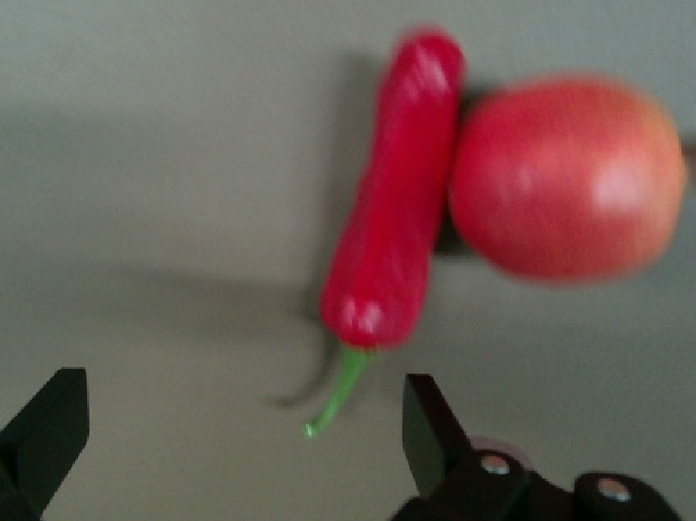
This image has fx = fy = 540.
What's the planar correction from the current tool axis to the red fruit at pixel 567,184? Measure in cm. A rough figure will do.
right by 10 / up by 7

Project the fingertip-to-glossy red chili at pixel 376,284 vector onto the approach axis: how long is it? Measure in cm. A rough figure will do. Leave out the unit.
5

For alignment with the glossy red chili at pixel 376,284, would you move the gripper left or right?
right

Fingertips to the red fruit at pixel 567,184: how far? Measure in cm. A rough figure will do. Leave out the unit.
12

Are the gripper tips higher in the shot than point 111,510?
yes

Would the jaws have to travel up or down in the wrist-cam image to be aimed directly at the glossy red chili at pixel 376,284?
up

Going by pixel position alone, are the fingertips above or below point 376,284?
below

